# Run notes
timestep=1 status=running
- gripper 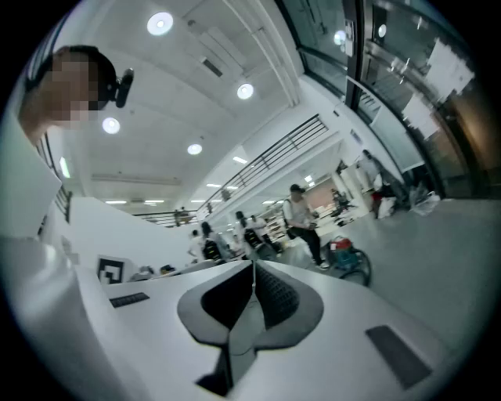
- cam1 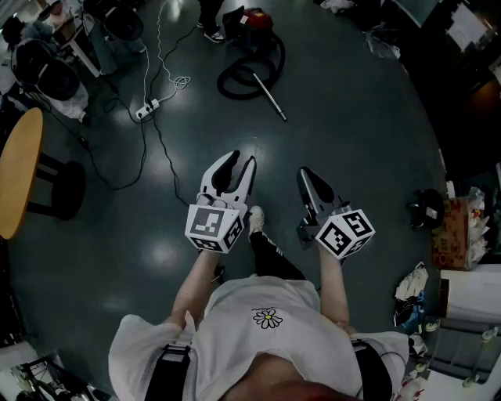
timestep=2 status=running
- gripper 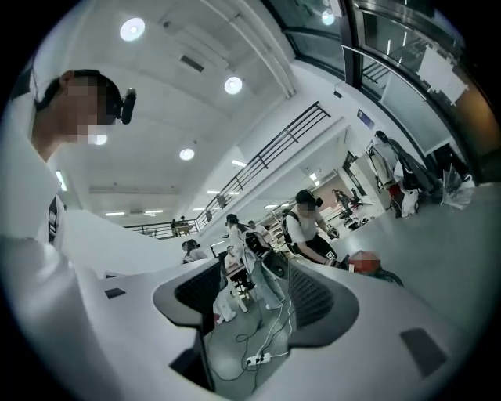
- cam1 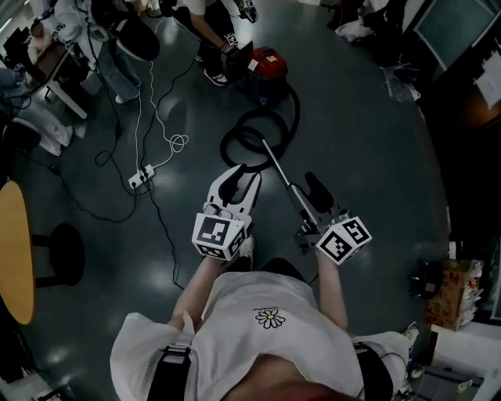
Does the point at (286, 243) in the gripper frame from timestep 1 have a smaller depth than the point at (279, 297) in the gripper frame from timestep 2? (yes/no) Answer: No
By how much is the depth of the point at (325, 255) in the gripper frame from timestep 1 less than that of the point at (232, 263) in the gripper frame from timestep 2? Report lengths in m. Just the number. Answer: 1.22
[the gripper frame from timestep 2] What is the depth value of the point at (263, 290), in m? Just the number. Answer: 1.63
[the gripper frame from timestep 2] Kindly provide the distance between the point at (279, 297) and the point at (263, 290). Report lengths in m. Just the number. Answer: 0.35
